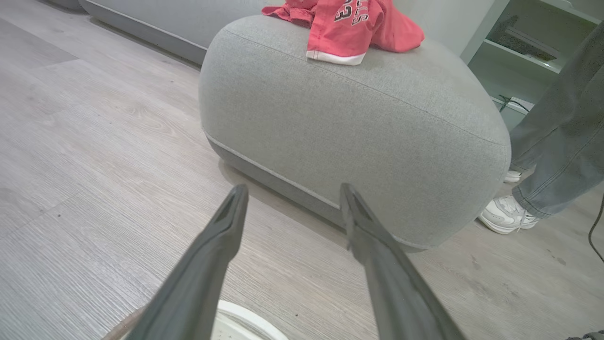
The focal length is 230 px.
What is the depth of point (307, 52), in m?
0.376
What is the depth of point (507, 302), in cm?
53.1
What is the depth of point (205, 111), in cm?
48.7
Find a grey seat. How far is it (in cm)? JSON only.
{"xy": [359, 128], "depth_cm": 36.2}
